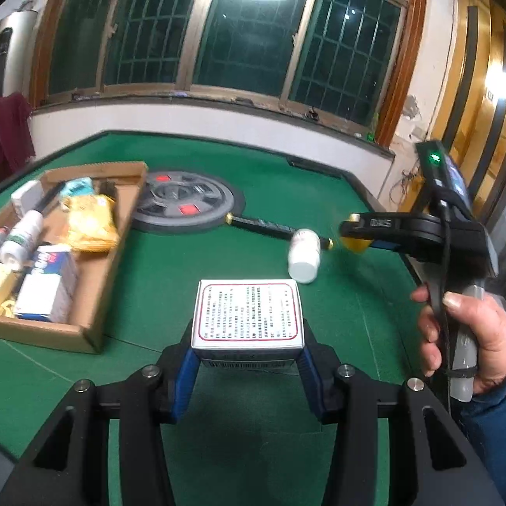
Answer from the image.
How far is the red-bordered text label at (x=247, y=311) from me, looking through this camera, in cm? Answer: 10.2 centimeters
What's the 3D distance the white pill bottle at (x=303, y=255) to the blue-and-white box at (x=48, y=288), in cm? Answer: 23.9 centimeters
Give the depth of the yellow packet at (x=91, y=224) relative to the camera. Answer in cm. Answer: 20.0 centimeters
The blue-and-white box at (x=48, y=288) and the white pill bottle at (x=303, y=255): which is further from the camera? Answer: the white pill bottle
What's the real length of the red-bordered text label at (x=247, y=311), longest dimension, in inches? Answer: 1.7 inches
